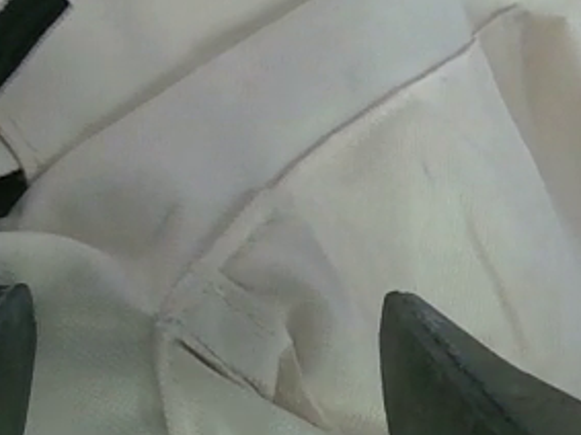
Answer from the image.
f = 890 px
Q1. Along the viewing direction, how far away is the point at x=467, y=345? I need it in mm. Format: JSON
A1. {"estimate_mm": 119}

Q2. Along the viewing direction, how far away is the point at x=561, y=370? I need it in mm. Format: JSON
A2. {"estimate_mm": 224}

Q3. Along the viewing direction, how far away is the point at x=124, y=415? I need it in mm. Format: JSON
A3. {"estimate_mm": 160}

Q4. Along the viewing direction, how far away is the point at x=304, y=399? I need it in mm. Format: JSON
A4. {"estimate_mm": 171}

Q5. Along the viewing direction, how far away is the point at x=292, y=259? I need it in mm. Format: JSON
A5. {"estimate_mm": 176}

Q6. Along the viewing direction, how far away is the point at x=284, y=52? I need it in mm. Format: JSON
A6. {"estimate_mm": 208}

